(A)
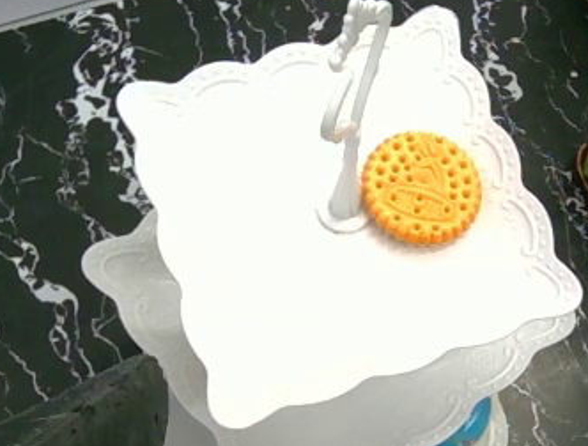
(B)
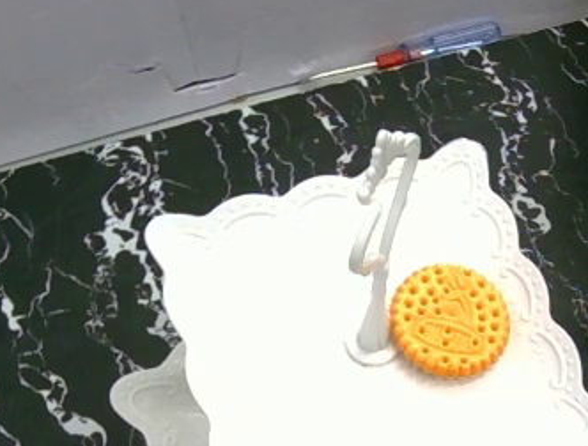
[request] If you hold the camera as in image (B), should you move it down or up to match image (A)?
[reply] Down.
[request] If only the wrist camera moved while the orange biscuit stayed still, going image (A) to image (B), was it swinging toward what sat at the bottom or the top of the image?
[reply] The top.
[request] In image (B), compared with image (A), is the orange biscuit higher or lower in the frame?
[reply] Lower.
